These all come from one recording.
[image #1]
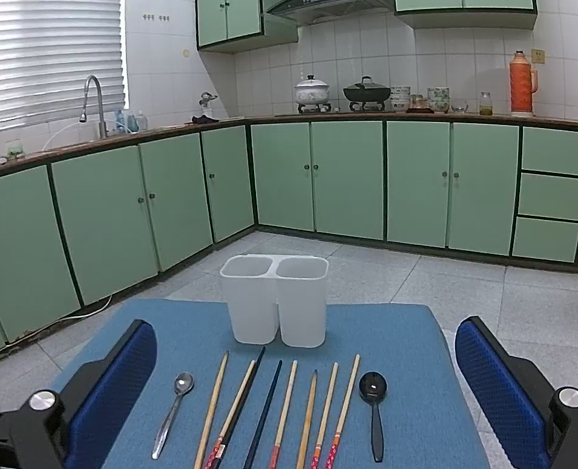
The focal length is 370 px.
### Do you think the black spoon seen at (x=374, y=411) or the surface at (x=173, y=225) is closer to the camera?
black spoon seen at (x=374, y=411)

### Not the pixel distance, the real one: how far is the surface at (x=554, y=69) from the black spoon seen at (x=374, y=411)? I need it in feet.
7.6

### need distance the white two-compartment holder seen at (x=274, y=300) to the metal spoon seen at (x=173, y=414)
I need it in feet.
0.7

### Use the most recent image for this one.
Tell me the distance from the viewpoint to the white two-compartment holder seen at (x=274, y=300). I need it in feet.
1.7

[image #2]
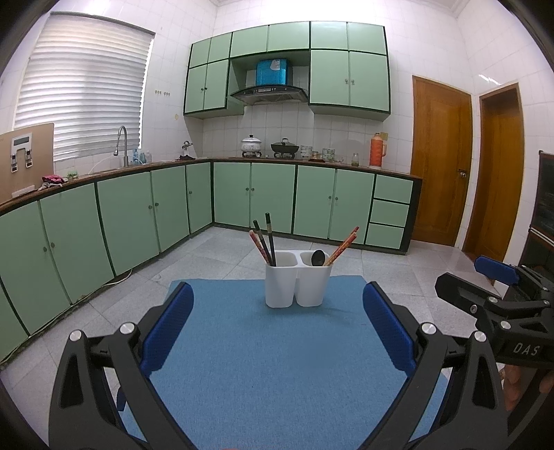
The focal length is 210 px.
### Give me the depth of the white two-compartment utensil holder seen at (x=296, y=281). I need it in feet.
1.6

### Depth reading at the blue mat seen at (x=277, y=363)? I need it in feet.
1.1

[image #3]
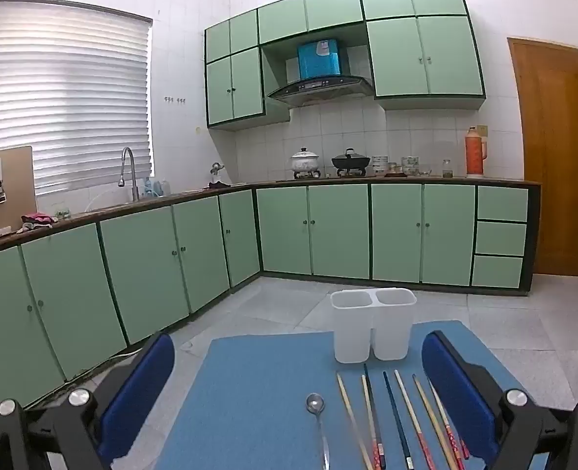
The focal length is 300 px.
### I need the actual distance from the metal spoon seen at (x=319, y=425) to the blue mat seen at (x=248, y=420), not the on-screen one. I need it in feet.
0.4

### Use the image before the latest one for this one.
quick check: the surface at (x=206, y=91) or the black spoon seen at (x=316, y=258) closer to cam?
black spoon seen at (x=316, y=258)

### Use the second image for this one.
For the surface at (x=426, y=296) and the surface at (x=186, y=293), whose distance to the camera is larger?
surface at (x=426, y=296)

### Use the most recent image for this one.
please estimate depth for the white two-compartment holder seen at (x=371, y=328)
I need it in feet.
1.7

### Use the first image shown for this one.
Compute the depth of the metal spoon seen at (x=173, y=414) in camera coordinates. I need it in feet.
1.4

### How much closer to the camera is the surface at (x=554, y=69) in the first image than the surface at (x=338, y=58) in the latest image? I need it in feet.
1.5

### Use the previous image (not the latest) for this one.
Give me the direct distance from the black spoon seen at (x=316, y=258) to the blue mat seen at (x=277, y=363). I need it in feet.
0.9

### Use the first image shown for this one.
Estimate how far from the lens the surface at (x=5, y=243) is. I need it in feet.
3.9

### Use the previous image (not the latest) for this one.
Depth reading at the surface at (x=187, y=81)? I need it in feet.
6.7

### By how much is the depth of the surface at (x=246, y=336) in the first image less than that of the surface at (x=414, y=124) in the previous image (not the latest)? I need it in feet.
4.4

